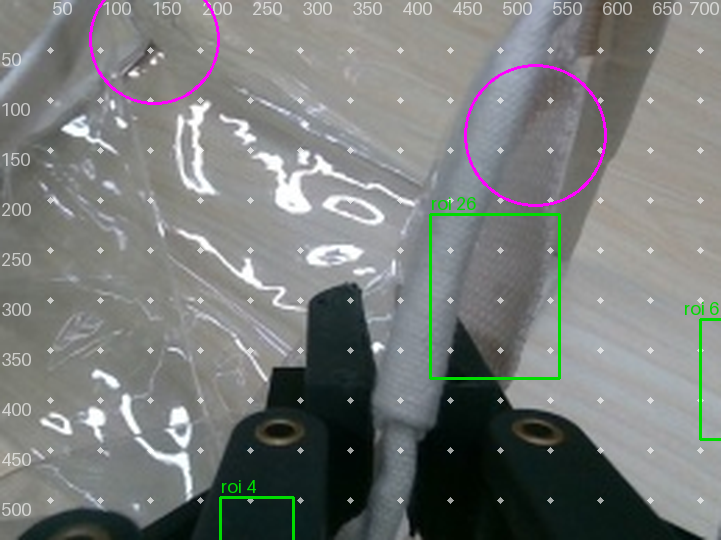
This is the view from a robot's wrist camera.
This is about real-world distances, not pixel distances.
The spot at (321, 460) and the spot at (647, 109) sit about 29.1 centimeters from each other.
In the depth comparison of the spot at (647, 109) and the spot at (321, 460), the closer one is the spot at (321, 460).
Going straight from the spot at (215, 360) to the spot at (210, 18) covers 20.0 centimeters.
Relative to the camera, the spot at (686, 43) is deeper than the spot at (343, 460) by 24.1 centimeters.
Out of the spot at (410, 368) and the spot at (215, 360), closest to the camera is the spot at (410, 368).
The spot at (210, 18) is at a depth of 33.4 centimeters.
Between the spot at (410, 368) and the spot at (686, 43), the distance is 31.7 centimeters.
